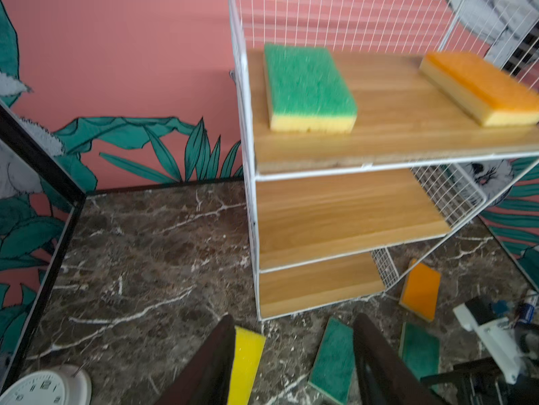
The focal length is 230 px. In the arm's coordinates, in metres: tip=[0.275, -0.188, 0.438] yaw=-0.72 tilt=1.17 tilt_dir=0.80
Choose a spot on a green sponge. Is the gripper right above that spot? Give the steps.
Green sponge: at (311, 103)
Where the gripper would land: (263, 384)
Offset right in the image ≈ 0.015 m
Offset up in the image ≈ 0.145 m
Image right, in the arm's axes = (cos(yaw), sin(yaw)) = (cos(-0.72), sin(-0.72)) = (0.752, -0.659)
Image up, in the arm's axes = (-sin(yaw), cos(yaw)) = (0.659, 0.752)
Move = offset right · image right + offset up · image up = 0.015 · (0.752, -0.659) + 0.145 · (0.659, 0.752) = (0.107, 0.099) m
Target = tip + move = (0.275, -0.188) + (0.107, 0.099) = (0.382, -0.089) m
Distance to move = √(0.107² + 0.099²) = 0.146 m
Lined up (within 0.02 m)? 0.146 ≥ 0.02, so no
